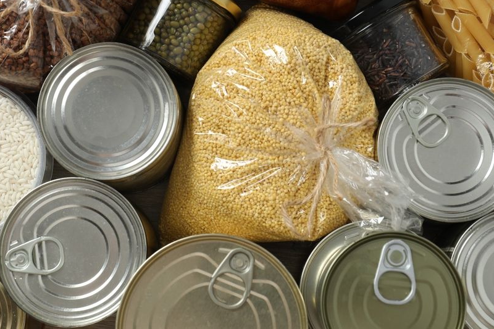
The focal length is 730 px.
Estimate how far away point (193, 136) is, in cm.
40.3
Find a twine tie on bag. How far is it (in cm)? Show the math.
Position in the image: (324, 165)
Endpoints: (298, 237), (334, 108)
Size in pixels = √((334 - 298)² + (237 - 108)²) = 134 px
Actual size ≈ 7.1 cm
Distance from the camera = focal length × actual size / size in pixels = 730 × 7.1 / 134 = 38.7 cm
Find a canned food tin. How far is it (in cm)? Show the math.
Position in the image: (110, 116)
Endpoints: (61, 60), (163, 174)
Size in pixels = √((163 - 61)² + (174 - 60)²) = 153 px
Actual size ≈ 8.2 cm
Distance from the camera = focal length × actual size / size in pixels = 730 × 8.2 / 153 = 39.1 cm
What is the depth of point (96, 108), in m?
0.392
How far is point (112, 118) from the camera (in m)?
0.393
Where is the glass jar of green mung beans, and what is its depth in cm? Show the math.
Position in the image: (180, 20)
Endpoints: (134, 10), (231, 29)
Size in pixels = √((231 - 134)² + (29 - 10)²) = 99 px
Actual size ≈ 5.5 cm
Distance from the camera = focal length × actual size / size in pixels = 730 × 5.5 / 99 = 40.6 cm
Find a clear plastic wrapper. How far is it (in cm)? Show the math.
Position in the image: (279, 141)
Endpoints: (279, 239), (281, 13)
Size in pixels = √((281 - 279)² + (239 - 13)²) = 226 px
Actual size ≈ 12.1 cm
Distance from the camera = focal length × actual size / size in pixels = 730 × 12.1 / 226 = 39.1 cm
